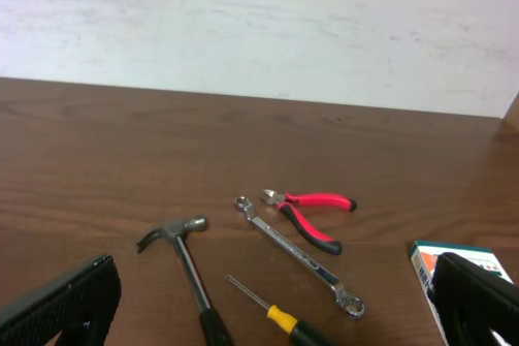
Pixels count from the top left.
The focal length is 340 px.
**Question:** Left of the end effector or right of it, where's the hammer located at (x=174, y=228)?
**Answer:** Left

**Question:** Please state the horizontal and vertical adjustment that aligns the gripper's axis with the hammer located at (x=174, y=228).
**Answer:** 8.9 centimeters to the left / 11.8 centimeters down

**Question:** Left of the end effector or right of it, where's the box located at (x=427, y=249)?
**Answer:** Right

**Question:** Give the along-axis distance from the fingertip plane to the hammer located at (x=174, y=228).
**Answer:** Around 18.5 centimeters

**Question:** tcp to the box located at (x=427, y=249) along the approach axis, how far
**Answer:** Around 17.8 centimeters

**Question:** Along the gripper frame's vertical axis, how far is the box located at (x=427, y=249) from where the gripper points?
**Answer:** 13.6 centimeters down

